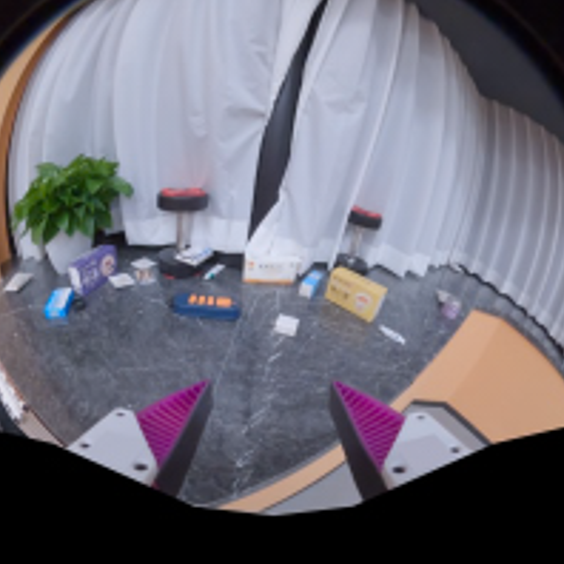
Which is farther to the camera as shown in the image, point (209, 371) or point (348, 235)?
point (348, 235)

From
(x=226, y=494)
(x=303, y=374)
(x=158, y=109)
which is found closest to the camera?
(x=226, y=494)

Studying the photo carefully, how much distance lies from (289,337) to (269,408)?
21.6cm

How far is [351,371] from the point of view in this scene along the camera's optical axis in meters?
0.525

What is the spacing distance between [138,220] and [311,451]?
0.861m

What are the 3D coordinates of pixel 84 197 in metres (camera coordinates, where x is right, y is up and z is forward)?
(-0.562, 0.248, 0.508)

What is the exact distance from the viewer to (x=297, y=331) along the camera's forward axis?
624 millimetres

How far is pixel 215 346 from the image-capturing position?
20.64 inches

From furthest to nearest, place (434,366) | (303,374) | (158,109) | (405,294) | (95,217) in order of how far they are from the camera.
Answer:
(434,366) → (405,294) → (95,217) → (158,109) → (303,374)

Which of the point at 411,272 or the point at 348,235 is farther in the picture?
the point at 411,272

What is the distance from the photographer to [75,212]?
0.485m

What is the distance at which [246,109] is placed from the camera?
22.37 inches

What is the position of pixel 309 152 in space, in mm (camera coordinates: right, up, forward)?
(86, 399, 692)

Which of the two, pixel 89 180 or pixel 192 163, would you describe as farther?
pixel 192 163

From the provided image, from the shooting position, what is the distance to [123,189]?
0.619 meters

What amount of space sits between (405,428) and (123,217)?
3.086ft

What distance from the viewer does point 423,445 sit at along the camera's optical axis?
7.0cm

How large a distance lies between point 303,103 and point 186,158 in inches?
15.66

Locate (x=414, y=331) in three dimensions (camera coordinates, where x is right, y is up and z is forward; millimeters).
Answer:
(429, -157, 713)

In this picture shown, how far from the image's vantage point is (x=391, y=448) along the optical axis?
75 millimetres

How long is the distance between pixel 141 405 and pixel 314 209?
711mm

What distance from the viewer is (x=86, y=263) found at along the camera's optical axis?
54.6 centimetres

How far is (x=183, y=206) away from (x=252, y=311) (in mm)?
355
